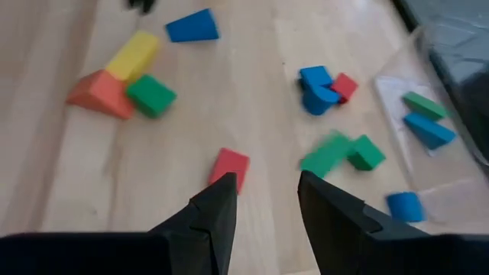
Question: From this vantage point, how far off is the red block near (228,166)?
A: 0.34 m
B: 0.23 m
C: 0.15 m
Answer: B

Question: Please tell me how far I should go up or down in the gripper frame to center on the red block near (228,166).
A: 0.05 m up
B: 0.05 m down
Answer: B

